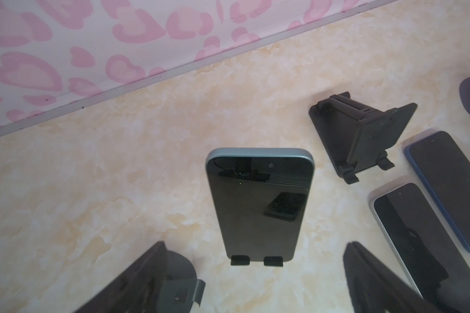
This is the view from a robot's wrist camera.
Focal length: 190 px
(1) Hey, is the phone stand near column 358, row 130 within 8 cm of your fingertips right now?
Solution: No
